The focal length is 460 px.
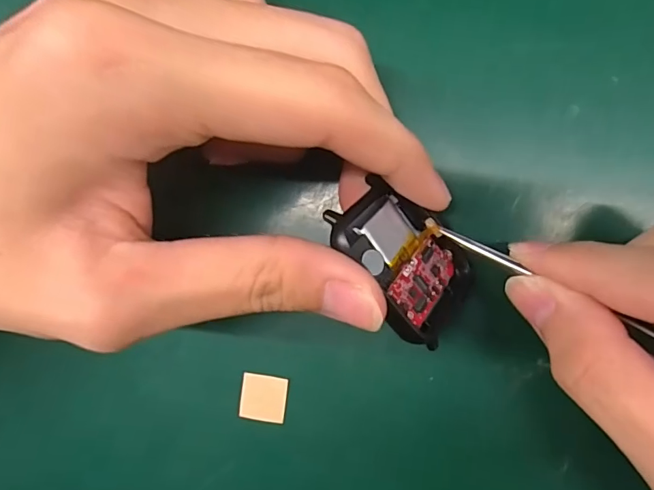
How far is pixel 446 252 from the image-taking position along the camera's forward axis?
144 mm

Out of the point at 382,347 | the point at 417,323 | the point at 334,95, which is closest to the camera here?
the point at 334,95

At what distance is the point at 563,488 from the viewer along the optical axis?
14.0 cm

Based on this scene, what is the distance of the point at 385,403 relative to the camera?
0.154m

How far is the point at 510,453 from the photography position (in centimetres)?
14.7

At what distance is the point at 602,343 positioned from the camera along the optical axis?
10.2cm

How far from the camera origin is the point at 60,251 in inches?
4.38

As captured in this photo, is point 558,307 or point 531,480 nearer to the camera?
point 558,307

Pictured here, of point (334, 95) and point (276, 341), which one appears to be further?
point (276, 341)

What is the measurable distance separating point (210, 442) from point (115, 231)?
0.088 m

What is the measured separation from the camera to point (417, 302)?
0.131m

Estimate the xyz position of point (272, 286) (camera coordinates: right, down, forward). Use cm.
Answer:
(-1.2, 1.0, 11.7)

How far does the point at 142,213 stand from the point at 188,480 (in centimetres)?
10.0

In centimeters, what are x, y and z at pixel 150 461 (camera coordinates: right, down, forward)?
(-6.0, 7.6, 17.1)

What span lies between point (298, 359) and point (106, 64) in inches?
3.97

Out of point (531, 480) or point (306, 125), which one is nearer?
point (306, 125)

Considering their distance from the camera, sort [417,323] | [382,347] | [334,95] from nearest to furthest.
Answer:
[334,95]
[417,323]
[382,347]

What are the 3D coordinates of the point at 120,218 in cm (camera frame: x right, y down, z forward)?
(-4.7, -0.6, 11.7)

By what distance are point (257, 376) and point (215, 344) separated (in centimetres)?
1.7

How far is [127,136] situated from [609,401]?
0.119 metres

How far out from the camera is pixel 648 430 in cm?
9.3

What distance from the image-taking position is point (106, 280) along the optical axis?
11.0cm

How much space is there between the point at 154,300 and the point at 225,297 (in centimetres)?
1.5
